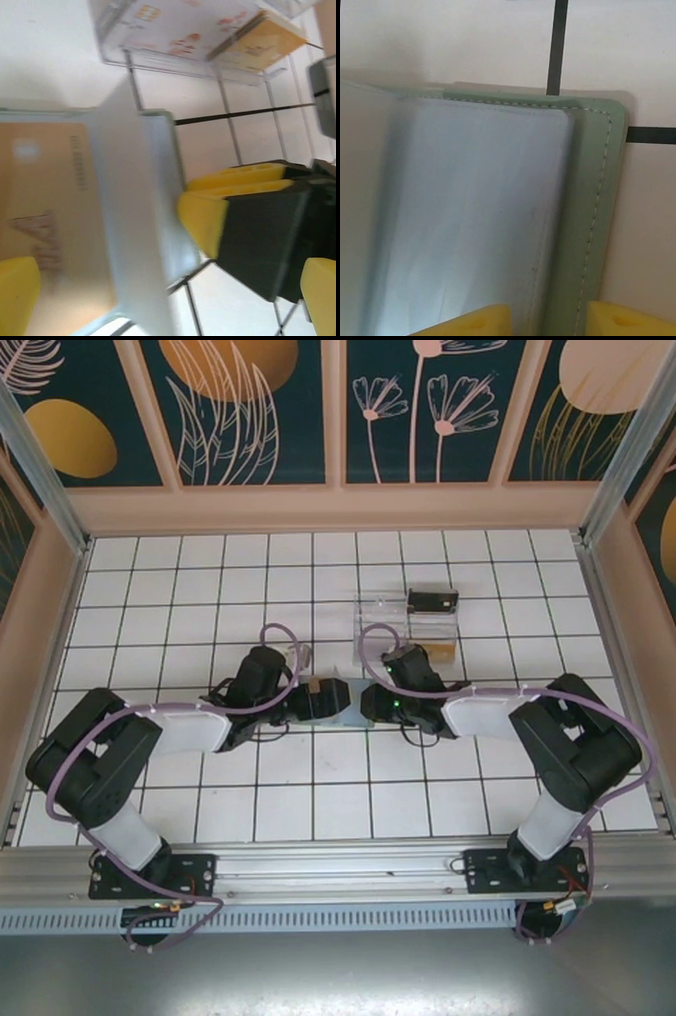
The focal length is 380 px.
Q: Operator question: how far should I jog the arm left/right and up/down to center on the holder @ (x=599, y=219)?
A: right by 1.2 centimetres, up by 2.5 centimetres
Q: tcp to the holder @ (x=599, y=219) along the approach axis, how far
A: roughly 0.9 centimetres
